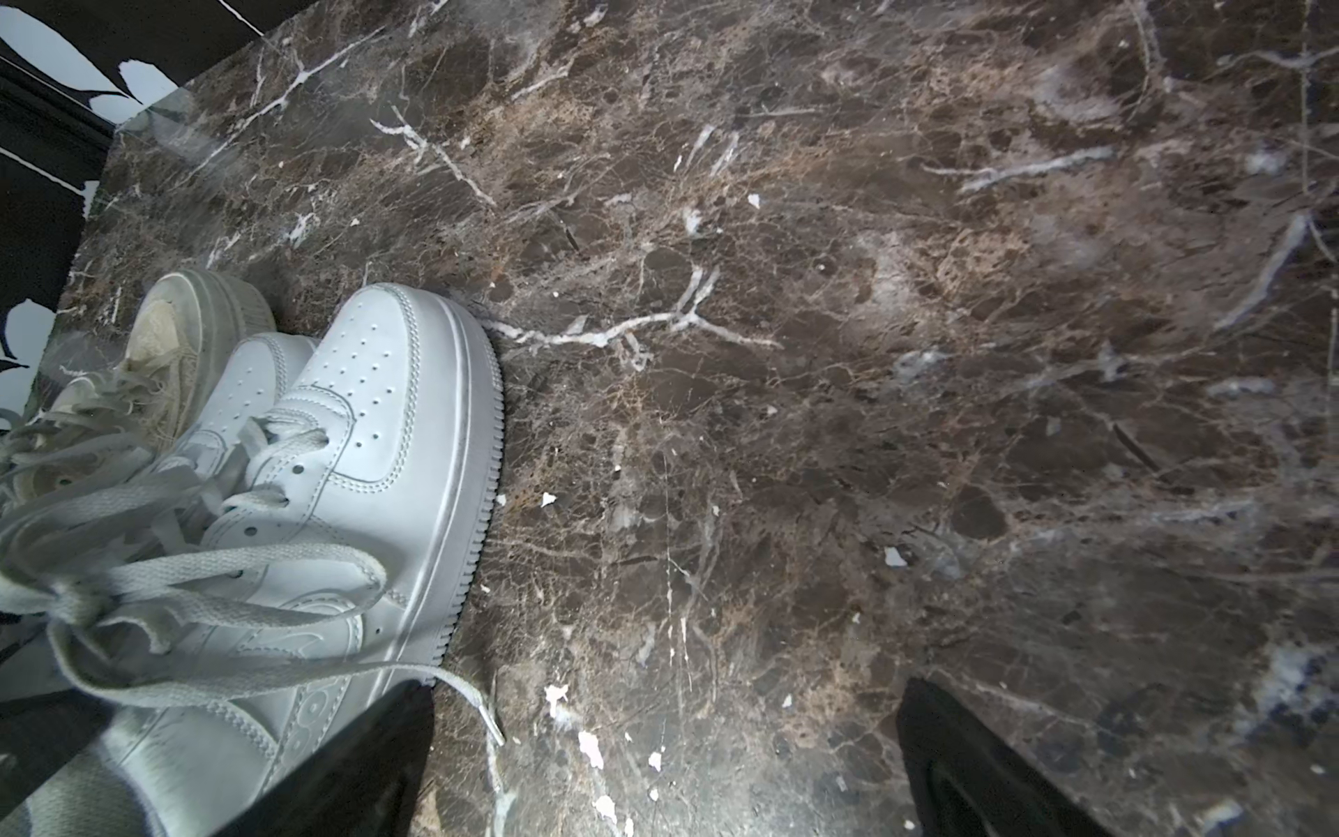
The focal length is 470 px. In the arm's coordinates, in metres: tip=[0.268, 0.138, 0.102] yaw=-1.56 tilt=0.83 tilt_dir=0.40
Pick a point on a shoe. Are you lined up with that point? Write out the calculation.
Shoe: at (309, 605)
Going straight down, the gripper lands at: (759, 644)
Gap right in the picture ≈ -0.162 m
Gap up in the picture ≈ 0.011 m
Picture right, in the arm's axes = (cos(yaw), sin(yaw)) = (cos(-1.56), sin(-1.56)) = (0.011, -1.000)
Picture up, in the arm's axes = (-sin(yaw), cos(yaw)) = (1.000, 0.011)
Move = gap right × picture right + gap up × picture up = -0.162 × (0.011, -1.000) + 0.011 × (1.000, 0.011) = (0.009, 0.162) m
New position = tip + move = (0.268, 0.138) + (0.009, 0.162) = (0.277, 0.300) m
Distance to move = √(0.009² + 0.162²) = 0.162 m
Lined up (within 0.02 m)? 0.162 ≥ 0.02, so no
